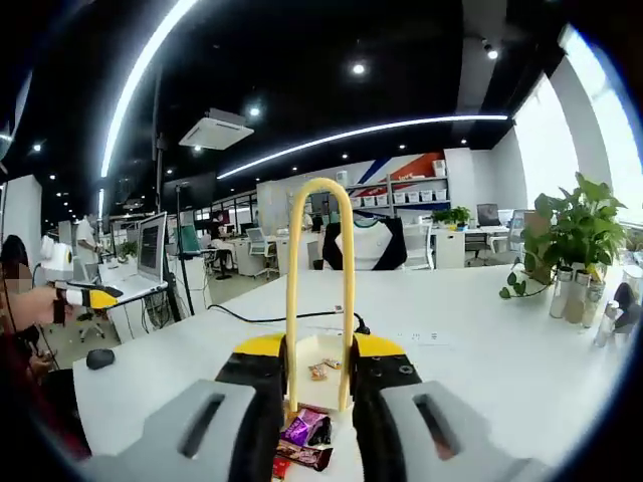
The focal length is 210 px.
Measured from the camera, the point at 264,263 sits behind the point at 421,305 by 358 centimeters.
